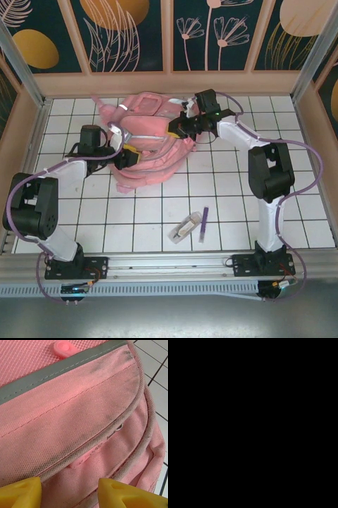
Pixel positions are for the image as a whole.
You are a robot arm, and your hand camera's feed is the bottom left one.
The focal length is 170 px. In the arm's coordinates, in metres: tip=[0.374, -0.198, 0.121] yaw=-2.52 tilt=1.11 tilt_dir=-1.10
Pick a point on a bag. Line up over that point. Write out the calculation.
Bag: pixel (38, 406)
Going straight down, the gripper lands at: (63, 491)
Error right in the picture ≈ -0.022 m
Error up in the picture ≈ 0.044 m
Picture right, in the arm's axes = (cos(yaw), sin(yaw)) = (cos(-2.52), sin(-2.52)) = (-0.813, -0.582)
Picture up, in the arm's axes = (-sin(yaw), cos(yaw)) = (0.582, -0.813)
Move = error right × picture right + error up × picture up = -0.022 × (-0.813, -0.582) + 0.044 × (0.582, -0.813) = (0.043, -0.023) m
Goal = tip + move = (0.374, -0.198) + (0.043, -0.023) = (0.417, -0.221) m
Distance to move = √(0.043² + (-0.023)²) = 0.049 m
Lined up already (within 0.02 m)? 0.049 ≥ 0.02, so no
